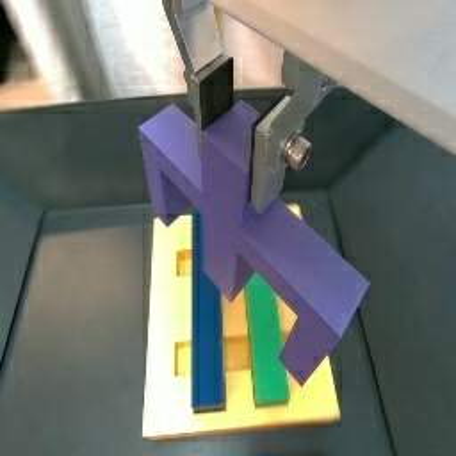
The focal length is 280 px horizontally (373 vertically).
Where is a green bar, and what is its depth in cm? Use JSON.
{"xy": [269, 376], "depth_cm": 31.4}
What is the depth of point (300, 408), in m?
0.323
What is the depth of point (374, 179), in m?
0.447
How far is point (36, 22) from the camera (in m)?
0.440
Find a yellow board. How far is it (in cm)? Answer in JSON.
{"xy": [168, 414], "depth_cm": 32.3}
